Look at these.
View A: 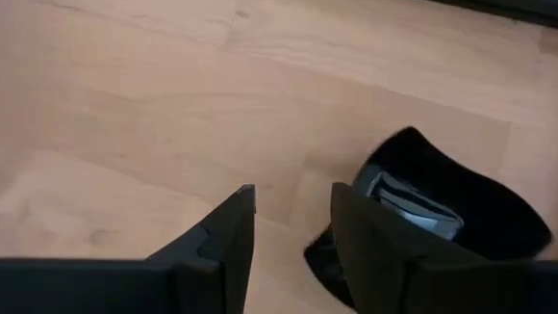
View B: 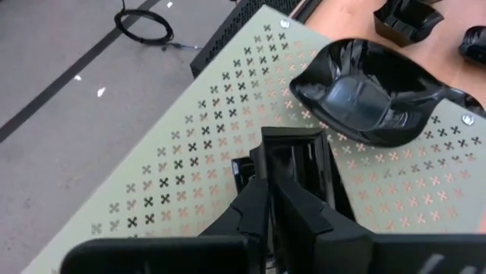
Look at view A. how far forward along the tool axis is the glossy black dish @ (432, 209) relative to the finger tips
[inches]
around 2.0 in
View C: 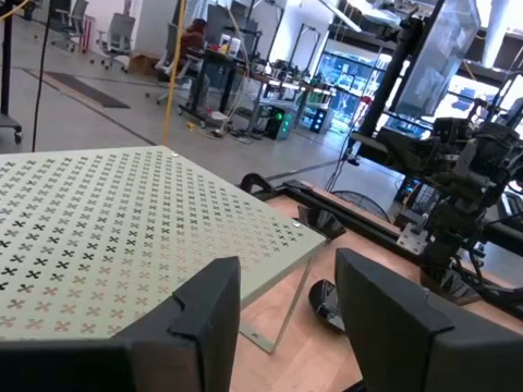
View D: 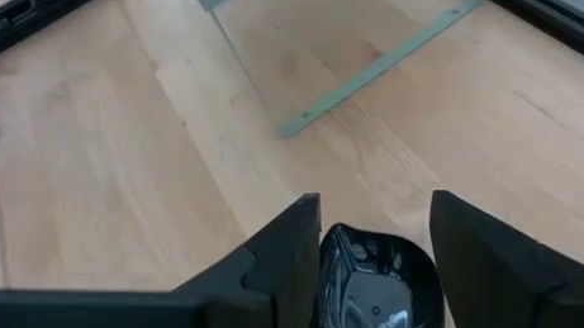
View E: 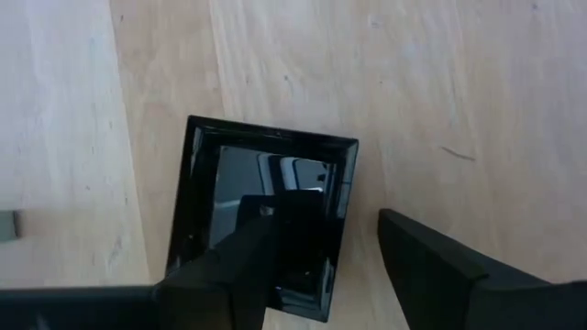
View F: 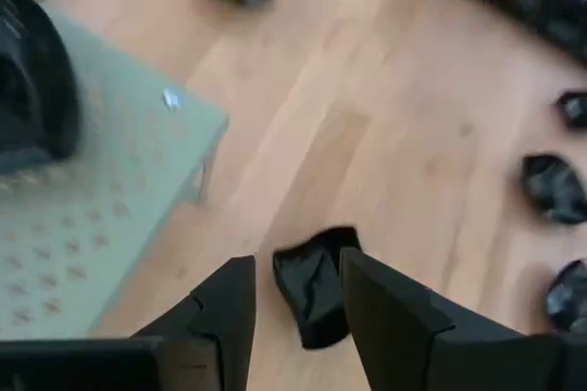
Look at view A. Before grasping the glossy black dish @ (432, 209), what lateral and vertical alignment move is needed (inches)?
right 3.3 in and down 1.5 in
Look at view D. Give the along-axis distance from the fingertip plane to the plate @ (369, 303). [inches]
around 3.8 in
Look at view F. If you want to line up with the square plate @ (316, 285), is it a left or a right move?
right
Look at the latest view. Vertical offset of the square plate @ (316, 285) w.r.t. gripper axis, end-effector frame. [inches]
down 4.9 in
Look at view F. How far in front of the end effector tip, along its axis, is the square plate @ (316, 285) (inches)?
around 6.7 in
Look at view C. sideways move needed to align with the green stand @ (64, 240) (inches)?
left 4.8 in
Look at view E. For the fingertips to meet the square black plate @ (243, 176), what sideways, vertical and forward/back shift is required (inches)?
left 1.1 in, up 0.6 in and forward 0.2 in
